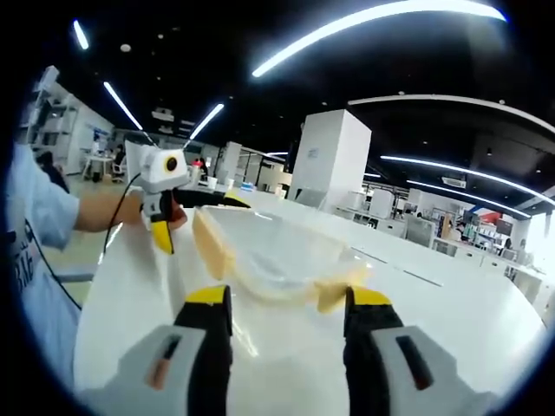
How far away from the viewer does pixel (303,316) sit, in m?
About 0.174 m
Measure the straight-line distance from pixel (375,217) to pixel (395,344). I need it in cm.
About 262.5 cm
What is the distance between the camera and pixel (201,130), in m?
About 5.033 m
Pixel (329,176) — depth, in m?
About 3.004 m
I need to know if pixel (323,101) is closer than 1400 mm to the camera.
Nope
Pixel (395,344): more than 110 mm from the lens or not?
Nope
